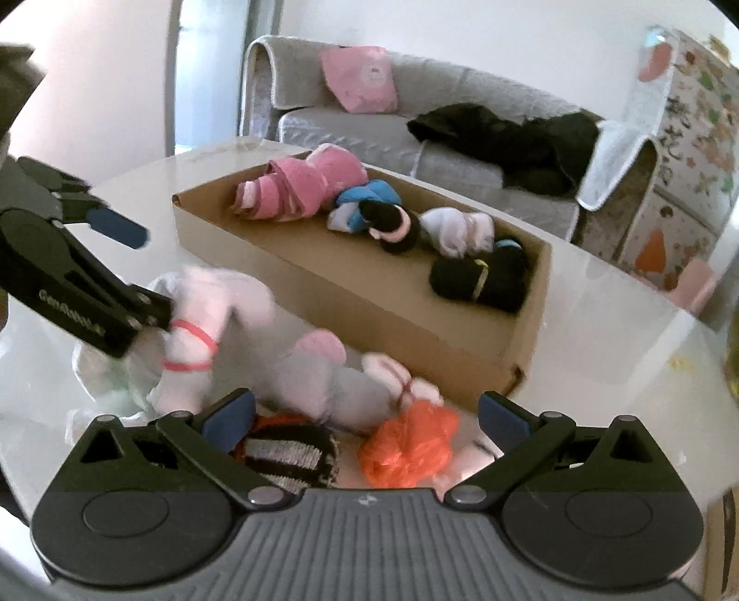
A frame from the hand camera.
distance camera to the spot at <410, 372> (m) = 0.217
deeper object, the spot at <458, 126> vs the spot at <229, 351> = spot at <458, 126>
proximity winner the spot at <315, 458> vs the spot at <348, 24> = spot at <315, 458>
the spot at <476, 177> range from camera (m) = 1.028
